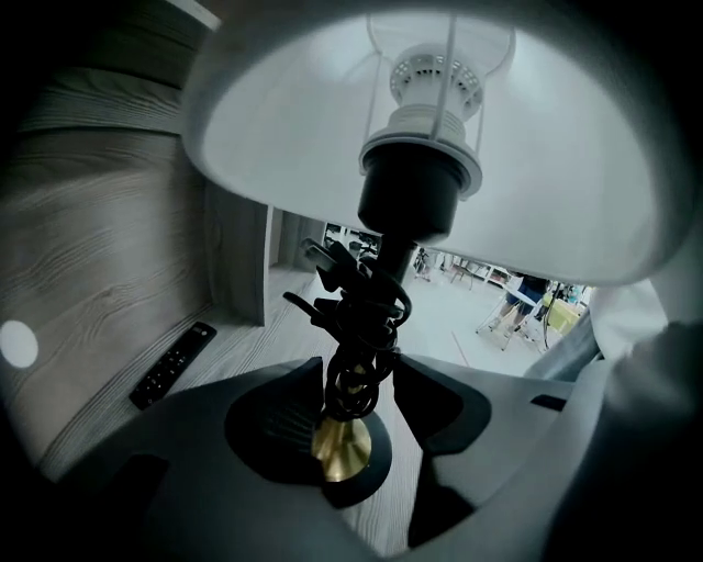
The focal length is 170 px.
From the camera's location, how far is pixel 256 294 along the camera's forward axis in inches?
9.61

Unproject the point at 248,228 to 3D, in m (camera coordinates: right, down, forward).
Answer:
(-0.143, -0.068, 0.202)

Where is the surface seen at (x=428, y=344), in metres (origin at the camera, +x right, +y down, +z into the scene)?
(0.758, 0.658, 1.508)

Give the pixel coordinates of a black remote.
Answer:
(171, 363)

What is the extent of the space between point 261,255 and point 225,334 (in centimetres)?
14.7

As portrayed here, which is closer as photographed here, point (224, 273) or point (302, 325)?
point (224, 273)

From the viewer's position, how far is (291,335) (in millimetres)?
272

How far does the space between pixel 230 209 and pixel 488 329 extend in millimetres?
2938

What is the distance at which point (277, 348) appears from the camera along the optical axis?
0.785 ft

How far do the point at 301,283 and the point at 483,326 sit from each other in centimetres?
262.4

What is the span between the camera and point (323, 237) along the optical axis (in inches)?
18.09

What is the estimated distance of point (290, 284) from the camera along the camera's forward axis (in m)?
0.409

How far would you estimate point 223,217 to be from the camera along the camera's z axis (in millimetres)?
199

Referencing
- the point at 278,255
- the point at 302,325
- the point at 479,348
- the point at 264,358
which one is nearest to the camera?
the point at 264,358

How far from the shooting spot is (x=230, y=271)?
0.234m

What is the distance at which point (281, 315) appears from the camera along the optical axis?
0.305m

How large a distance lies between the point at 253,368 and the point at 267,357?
0.027 metres

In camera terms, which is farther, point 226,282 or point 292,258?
point 292,258
